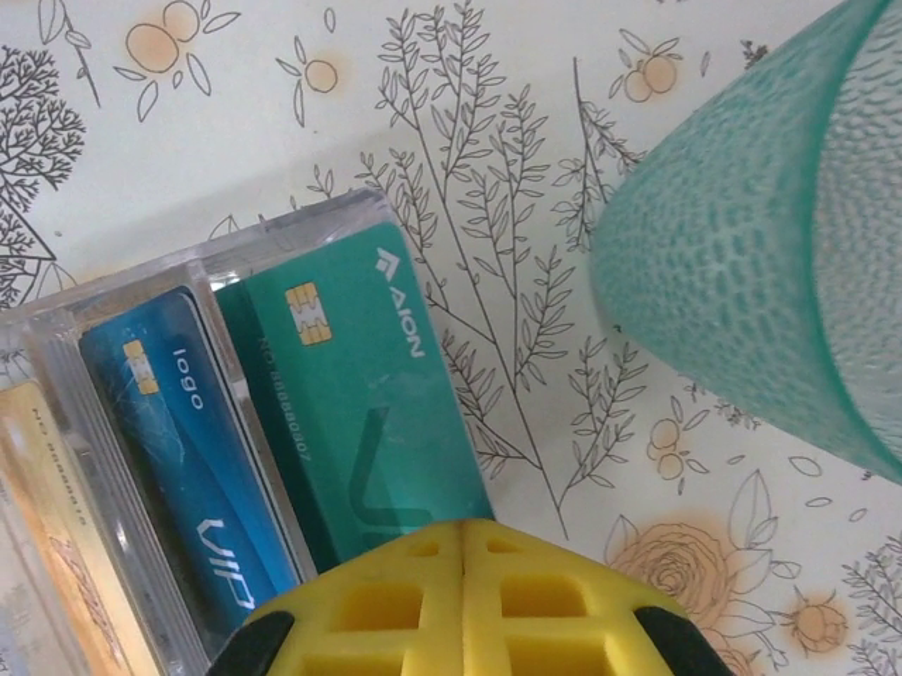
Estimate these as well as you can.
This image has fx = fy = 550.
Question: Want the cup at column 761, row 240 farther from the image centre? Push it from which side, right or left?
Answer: Left.

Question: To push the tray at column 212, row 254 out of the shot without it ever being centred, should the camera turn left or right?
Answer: Right.

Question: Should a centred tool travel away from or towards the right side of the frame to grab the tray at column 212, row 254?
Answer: Away from.

